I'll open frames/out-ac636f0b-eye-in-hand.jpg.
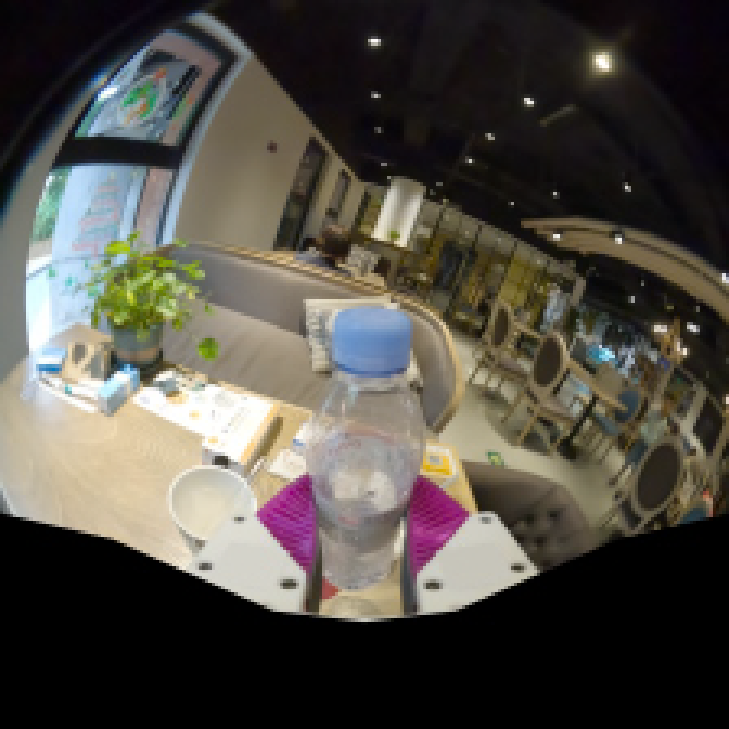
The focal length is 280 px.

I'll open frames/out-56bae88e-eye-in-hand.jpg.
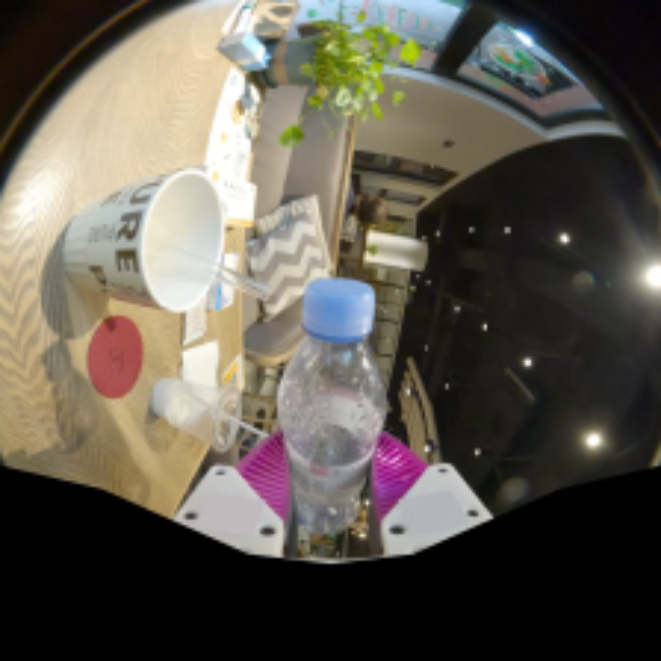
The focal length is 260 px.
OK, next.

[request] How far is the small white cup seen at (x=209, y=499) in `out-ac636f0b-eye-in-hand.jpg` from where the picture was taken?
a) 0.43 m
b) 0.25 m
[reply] b)
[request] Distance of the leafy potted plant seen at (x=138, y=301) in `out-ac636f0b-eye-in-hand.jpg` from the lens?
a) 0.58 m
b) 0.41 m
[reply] b)
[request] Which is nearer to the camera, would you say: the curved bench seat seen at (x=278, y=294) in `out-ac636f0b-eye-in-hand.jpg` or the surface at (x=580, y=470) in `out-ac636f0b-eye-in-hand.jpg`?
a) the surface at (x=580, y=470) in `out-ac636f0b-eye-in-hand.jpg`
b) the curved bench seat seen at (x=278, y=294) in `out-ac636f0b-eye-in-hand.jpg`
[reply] b)
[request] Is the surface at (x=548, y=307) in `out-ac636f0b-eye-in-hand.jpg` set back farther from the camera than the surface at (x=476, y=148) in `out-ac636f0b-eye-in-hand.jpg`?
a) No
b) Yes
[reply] b)
